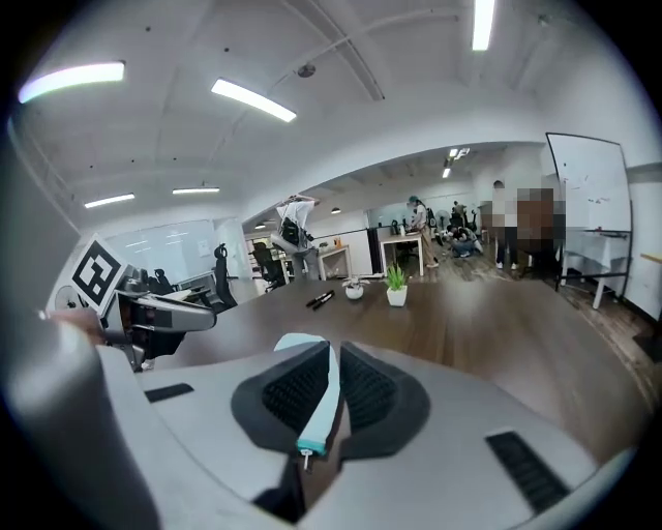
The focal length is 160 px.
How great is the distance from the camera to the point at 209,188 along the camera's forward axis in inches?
119.85

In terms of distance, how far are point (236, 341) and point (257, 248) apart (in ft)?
9.512

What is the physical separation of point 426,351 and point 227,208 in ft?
19.802

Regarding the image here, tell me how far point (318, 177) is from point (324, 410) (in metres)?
3.545

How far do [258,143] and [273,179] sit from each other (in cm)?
99.6

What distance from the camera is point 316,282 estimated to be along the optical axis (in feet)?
2.797

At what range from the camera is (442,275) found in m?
2.427

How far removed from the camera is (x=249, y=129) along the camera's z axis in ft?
8.064

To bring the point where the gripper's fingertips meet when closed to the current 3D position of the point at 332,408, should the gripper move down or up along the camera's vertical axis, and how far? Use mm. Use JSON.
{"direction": "down", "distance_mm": 137}

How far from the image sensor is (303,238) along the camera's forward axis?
2.038 m

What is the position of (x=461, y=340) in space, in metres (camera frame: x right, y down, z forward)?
(0.247, 0.145, 0.239)

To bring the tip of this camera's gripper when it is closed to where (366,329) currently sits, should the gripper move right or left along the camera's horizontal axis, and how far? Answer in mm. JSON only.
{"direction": "right", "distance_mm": 82}

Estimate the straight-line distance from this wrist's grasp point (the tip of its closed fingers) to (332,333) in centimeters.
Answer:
28.5

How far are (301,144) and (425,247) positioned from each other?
3.541 metres

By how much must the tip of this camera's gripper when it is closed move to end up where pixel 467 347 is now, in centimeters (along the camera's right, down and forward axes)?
(24.9, 9.7, 11.1)

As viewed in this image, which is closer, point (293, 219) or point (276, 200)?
point (293, 219)

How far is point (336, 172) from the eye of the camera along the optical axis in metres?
2.797

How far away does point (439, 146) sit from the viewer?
180.6 cm

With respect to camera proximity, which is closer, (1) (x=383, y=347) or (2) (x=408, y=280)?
(1) (x=383, y=347)

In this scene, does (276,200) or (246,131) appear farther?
(276,200)

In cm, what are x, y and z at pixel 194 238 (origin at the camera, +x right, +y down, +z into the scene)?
(-420.9, -81.9, 371.3)

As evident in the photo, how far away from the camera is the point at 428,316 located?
34.7 centimetres

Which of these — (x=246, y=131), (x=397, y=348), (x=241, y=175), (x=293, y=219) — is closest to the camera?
(x=397, y=348)

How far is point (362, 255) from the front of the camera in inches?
115.90

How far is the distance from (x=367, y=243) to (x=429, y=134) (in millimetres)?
2167

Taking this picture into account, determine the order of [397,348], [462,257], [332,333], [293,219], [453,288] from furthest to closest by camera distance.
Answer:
1. [462,257]
2. [293,219]
3. [453,288]
4. [332,333]
5. [397,348]

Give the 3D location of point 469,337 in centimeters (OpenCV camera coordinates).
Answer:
(26.4, 14.3, 23.6)
